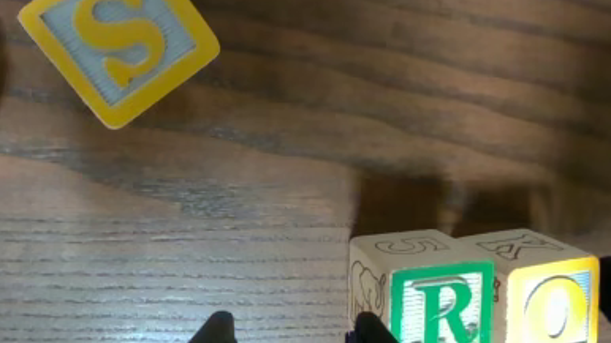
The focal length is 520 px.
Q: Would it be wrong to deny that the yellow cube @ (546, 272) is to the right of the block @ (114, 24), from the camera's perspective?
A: yes
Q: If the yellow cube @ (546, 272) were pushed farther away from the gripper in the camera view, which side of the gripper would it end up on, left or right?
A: right
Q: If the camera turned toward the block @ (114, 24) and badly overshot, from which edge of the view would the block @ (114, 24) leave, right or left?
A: right
